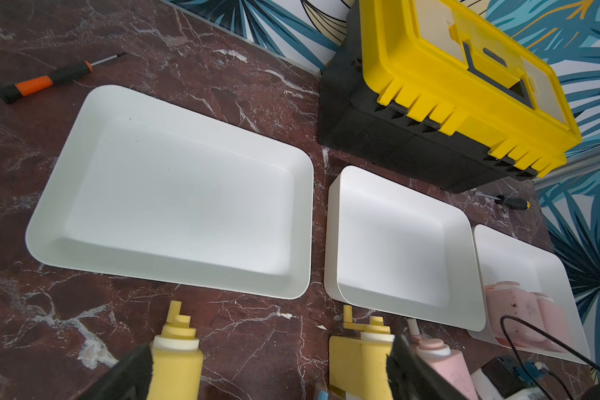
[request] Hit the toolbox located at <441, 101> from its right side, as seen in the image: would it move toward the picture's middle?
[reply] yes
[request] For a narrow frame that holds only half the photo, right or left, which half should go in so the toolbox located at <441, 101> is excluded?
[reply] left
